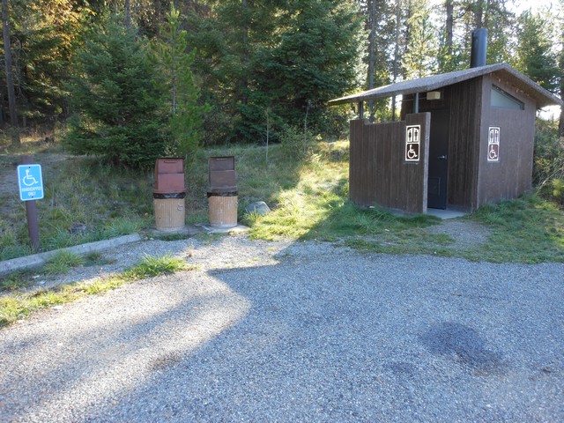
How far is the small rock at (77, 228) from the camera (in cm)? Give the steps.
Opposite edges: (68, 229), (86, 227)
True span ≈ 33.9 cm
Apparent span = sqrt((86 - 68)^2 + (229 - 227)^2) = 18 px
Focal length ≈ 430 px
Depth = focal length * true span / apparent span = 430 * 33.9 / 18 = 809.8 cm
